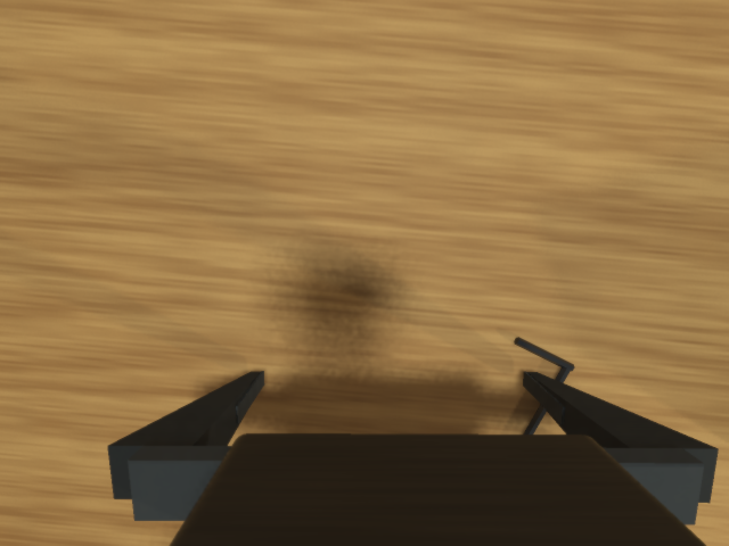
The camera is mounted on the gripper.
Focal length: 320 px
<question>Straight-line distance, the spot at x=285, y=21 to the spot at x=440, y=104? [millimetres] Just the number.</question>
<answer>65</answer>
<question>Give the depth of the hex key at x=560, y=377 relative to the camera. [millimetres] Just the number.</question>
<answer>128</answer>
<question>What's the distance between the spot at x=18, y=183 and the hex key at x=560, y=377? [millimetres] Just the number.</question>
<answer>226</answer>
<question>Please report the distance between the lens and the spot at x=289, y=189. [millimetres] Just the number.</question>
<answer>125</answer>
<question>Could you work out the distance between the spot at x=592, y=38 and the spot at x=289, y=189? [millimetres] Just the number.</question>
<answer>125</answer>
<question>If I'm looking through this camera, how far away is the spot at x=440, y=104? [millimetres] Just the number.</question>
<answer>122</answer>
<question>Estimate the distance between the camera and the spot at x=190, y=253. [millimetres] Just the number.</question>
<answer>128</answer>
